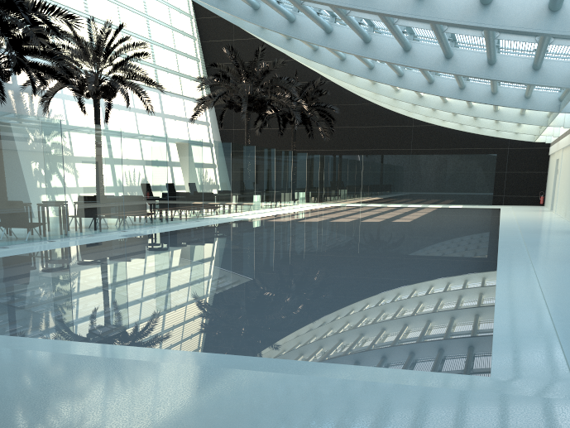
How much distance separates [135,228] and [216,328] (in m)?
14.0

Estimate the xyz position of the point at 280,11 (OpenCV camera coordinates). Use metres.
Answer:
(-0.15, -4.42, 17.67)

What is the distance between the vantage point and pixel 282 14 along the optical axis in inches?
707

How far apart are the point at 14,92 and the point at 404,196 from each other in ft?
73.4

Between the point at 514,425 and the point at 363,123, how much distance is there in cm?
3994

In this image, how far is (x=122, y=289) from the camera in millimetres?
9441

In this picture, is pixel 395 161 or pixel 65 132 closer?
pixel 65 132

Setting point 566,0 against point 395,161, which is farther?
point 395,161

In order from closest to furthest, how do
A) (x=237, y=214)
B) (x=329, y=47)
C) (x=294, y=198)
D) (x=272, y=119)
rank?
(x=329, y=47), (x=237, y=214), (x=294, y=198), (x=272, y=119)

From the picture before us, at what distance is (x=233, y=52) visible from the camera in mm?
32458

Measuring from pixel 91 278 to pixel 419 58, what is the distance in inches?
414

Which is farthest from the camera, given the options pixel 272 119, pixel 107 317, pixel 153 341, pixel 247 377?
pixel 272 119

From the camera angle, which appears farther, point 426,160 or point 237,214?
point 426,160

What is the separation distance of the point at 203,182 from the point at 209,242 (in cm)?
876

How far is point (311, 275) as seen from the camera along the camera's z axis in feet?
36.4

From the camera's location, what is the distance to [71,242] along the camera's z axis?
16311mm

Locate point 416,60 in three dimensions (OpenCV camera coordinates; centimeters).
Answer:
(300, -341, 1805)

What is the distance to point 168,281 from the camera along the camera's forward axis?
10286 millimetres

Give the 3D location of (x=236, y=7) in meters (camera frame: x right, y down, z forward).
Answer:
(-1.23, -4.91, 19.19)

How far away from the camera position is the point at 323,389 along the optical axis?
475cm

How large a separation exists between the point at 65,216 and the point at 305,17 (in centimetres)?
740

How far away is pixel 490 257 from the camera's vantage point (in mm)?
13914

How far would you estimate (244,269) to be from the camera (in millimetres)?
11738
